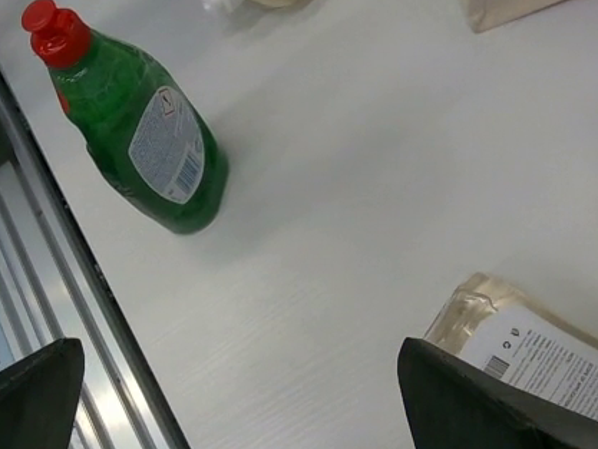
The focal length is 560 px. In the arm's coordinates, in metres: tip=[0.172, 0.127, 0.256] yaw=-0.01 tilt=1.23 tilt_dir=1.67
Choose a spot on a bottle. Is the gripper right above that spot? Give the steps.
Bottle: at (151, 145)
Going straight down, the gripper lands at: (349, 428)
Offset right in the picture ≈ -0.103 m
Offset up in the picture ≈ 0.170 m
Picture right, in the arm's axes = (cos(yaw), sin(yaw)) = (cos(-0.01), sin(-0.01)) = (1.000, -0.010)
Picture up, in the arm's axes = (-sin(yaw), cos(yaw)) = (0.010, 1.000)
Move = offset right × picture right + offset up × picture up = -0.103 × (1.000, -0.010) + 0.170 × (0.010, 1.000) = (-0.101, 0.171) m
Goal = tip + move = (0.172, 0.127) + (-0.101, 0.171) = (0.071, 0.298) m
Length of the move = √((-0.101)² + 0.171²) = 0.199 m
Lined up (within 0.02 m)? 0.199 ≥ 0.02, so no
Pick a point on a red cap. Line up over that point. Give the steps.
Red cap: at (62, 36)
Going straight down, the gripper lands at: (349, 428)
Offset right in the picture ≈ -0.112 m
Offset up in the picture ≈ 0.182 m
Picture right, in the arm's axes = (cos(yaw), sin(yaw)) = (cos(-0.01), sin(-0.01)) = (1.000, -0.010)
Picture up, in the arm's axes = (-sin(yaw), cos(yaw)) = (0.010, 1.000)
Move = offset right × picture right + offset up × picture up = -0.112 × (1.000, -0.010) + 0.182 × (0.010, 1.000) = (-0.110, 0.183) m
Goal = tip + move = (0.172, 0.127) + (-0.110, 0.183) = (0.062, 0.310) m
Length of the move = √((-0.110)² + 0.183²) = 0.214 m
Lined up before moving (within 0.02 m)? 0.214 ≥ 0.02, so no
